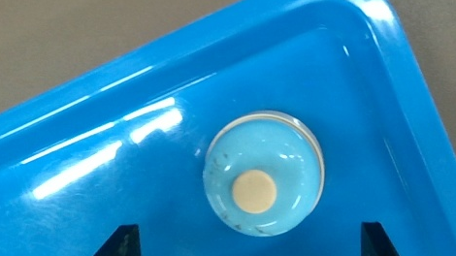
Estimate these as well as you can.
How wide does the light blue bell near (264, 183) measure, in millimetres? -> 60 mm
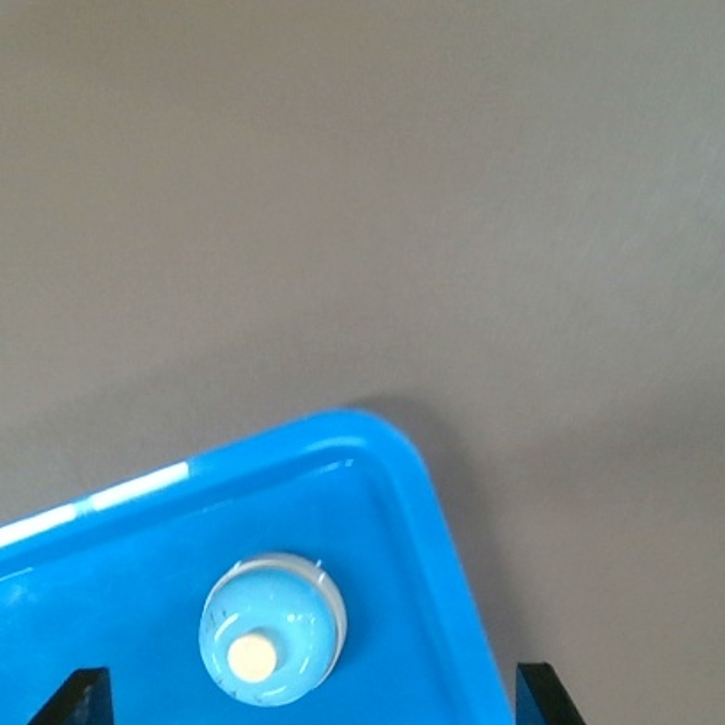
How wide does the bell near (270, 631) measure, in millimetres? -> 62 mm
